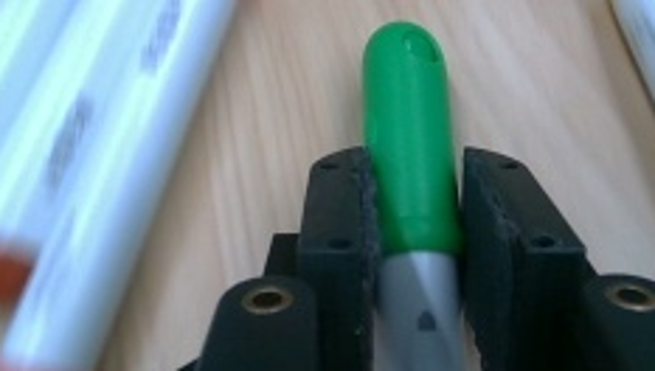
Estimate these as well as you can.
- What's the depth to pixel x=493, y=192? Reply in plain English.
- 8.2 centimetres from the camera.
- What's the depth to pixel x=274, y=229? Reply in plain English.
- 11.5 centimetres from the camera.
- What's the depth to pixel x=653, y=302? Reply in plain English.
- 6.5 centimetres from the camera.
